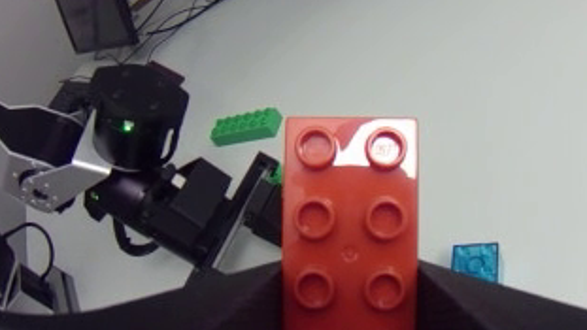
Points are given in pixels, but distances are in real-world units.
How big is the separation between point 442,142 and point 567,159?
117 mm

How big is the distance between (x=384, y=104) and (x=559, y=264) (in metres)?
0.26

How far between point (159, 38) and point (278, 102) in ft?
2.16

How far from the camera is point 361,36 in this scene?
0.56 m

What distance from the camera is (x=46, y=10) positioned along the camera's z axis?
90.11 inches

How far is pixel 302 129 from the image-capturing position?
0.10 m

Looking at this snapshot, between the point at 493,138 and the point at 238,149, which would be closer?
the point at 493,138

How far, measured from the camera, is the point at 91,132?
0.978 ft

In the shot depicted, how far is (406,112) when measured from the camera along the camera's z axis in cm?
42.5

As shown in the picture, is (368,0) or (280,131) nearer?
(280,131)

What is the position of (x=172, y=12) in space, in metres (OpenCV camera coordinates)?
(-0.367, -0.444, 1.184)

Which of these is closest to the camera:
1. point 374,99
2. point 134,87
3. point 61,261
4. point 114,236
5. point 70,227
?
point 134,87

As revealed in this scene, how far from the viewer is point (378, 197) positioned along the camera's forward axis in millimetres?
97

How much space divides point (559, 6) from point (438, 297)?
0.48 m

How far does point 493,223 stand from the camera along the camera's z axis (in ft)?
0.99

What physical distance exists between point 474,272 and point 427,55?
29.7 centimetres

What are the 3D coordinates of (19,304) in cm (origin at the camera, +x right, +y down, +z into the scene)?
(-34.1, 16.8, 42.9)

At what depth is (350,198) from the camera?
98 millimetres

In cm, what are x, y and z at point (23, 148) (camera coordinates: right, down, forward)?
(-20.8, -1.2, 28.2)

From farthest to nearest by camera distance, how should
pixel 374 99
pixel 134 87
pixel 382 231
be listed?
pixel 374 99, pixel 134 87, pixel 382 231

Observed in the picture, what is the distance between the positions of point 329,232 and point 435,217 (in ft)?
0.85

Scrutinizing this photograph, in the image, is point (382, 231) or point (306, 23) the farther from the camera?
point (306, 23)

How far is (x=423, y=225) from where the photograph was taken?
33.4 centimetres
